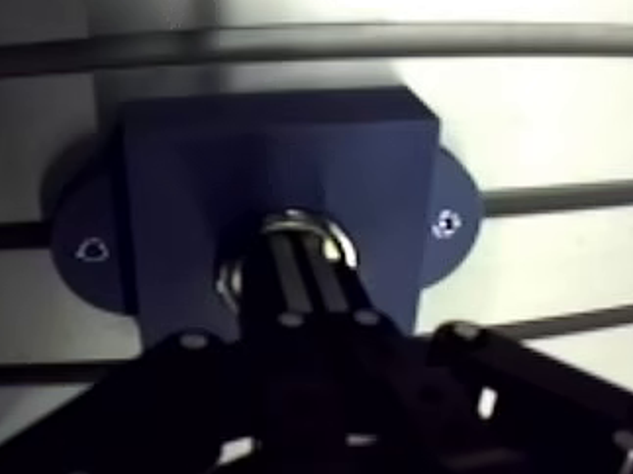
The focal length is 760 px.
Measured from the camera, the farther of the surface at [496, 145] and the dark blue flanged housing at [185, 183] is the surface at [496, 145].
